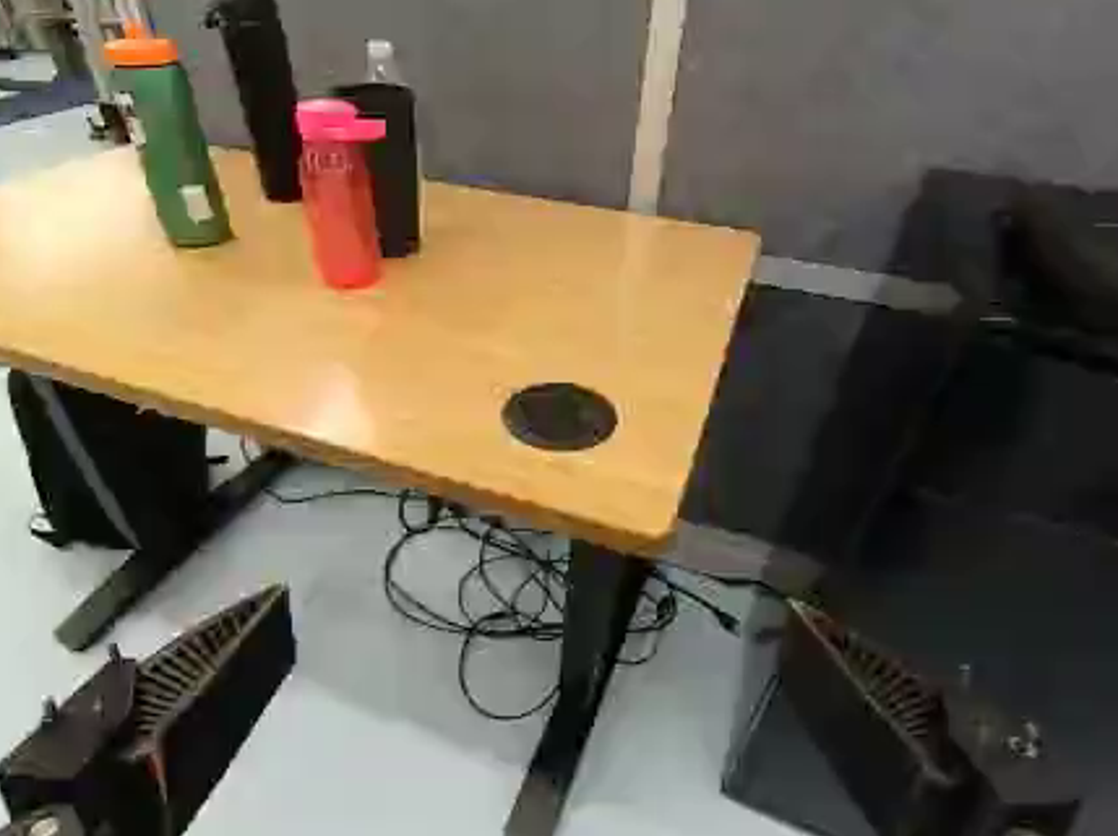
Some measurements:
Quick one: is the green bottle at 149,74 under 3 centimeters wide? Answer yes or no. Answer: no
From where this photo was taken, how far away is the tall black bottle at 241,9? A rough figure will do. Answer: About 73 centimeters from the camera.
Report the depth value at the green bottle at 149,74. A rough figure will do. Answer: Somewhere near 63 centimeters.
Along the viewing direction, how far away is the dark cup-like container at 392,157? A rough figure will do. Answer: 68 centimeters, roughly.
